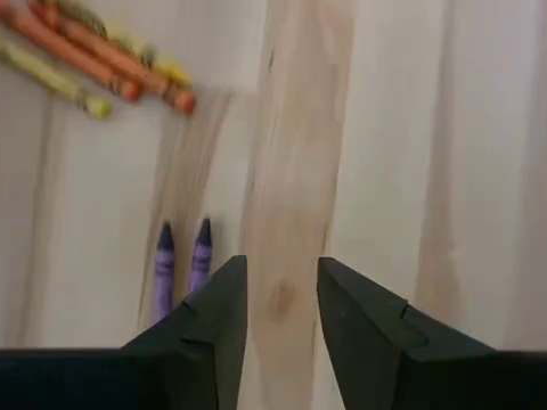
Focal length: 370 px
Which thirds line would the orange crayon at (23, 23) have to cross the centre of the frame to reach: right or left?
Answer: Right
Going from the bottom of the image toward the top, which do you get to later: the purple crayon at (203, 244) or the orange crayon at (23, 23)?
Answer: The orange crayon
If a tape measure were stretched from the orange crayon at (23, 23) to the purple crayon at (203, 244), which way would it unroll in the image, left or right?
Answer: Right
